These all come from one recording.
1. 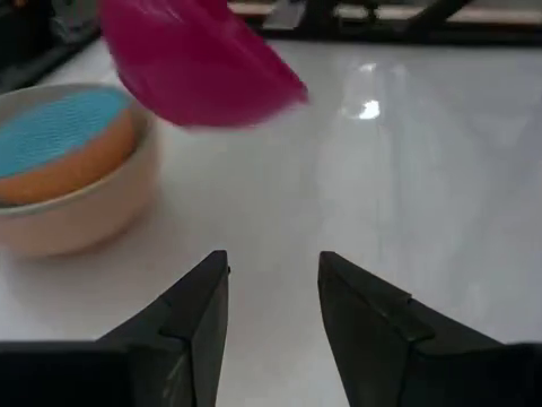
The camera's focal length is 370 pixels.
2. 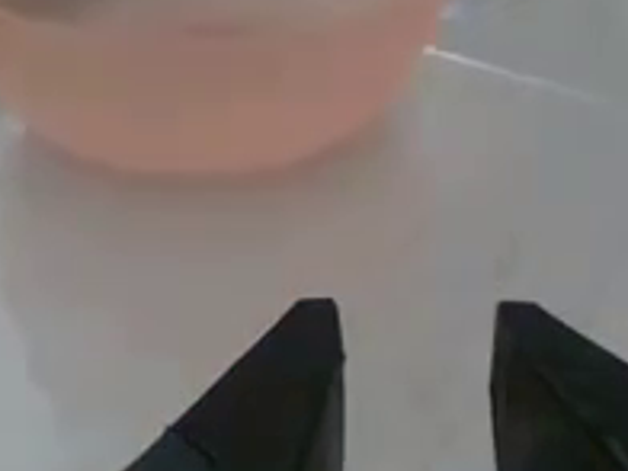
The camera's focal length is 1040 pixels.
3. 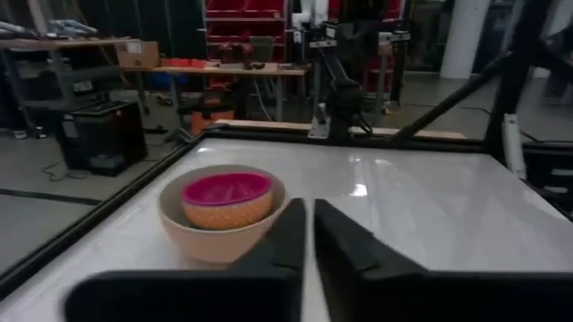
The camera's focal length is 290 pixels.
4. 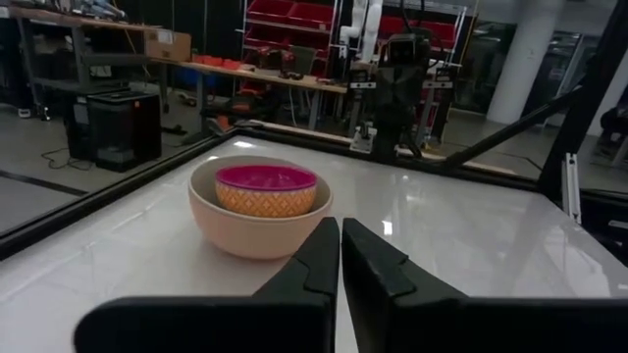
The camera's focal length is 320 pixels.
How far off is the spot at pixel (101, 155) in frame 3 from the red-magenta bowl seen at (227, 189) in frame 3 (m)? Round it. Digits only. 2.46
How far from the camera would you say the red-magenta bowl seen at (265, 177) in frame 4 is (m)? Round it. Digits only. 0.41
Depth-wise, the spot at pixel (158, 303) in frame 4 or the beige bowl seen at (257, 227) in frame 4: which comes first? spot at pixel (158, 303) in frame 4
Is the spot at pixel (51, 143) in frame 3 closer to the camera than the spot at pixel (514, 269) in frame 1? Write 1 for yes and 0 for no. 0
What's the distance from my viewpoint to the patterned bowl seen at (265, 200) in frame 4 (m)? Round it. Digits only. 0.34
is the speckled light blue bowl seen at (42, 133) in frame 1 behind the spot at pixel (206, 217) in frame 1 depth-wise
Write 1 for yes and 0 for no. 0
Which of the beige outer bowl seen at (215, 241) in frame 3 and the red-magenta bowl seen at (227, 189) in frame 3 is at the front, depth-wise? beige outer bowl
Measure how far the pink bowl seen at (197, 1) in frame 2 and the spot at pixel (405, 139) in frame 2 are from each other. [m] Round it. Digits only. 0.11
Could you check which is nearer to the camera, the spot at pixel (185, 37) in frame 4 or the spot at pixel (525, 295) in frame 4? spot at pixel (525, 295) in frame 4
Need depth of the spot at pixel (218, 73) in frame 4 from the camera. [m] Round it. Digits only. 2.69
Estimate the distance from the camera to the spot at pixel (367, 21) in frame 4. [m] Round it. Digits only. 2.46
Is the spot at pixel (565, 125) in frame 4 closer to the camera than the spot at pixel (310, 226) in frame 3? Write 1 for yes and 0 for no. 0
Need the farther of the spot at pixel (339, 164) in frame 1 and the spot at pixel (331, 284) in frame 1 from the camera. spot at pixel (339, 164) in frame 1
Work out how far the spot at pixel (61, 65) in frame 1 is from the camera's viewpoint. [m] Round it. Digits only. 0.51
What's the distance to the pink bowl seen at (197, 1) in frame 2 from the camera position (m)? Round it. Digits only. 0.42
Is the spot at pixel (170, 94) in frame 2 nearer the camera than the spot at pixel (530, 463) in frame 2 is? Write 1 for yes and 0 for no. 0
